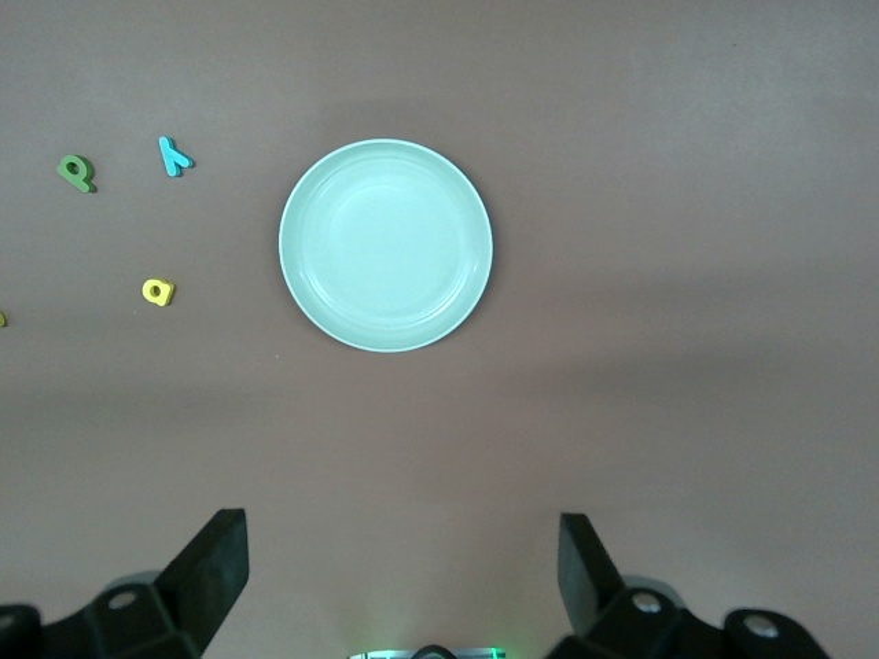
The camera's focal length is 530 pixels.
<question>With depth held fixed, what translation aligns the gripper with the round pale mint-green plate seen at (386,240)? I need it in mm. Use a full sentence.</question>
<answer>To line the gripper up with the round pale mint-green plate seen at (386,240), it should move 40 mm to the left and 106 mm up.</answer>
<question>how far forward must the claw go to be level with the round pale mint-green plate seen at (386,240)
I need it in mm. Use a full sentence.</question>
<answer>The remaining forward travel before the fingers are even with the round pale mint-green plate seen at (386,240) is 365 mm.</answer>
